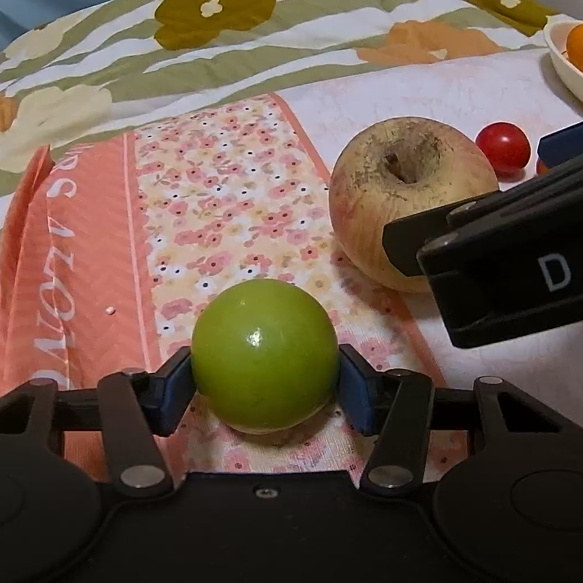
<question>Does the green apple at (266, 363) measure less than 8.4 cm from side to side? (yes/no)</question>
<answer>yes</answer>
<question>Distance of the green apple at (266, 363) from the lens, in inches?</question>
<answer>4.6 in</answer>
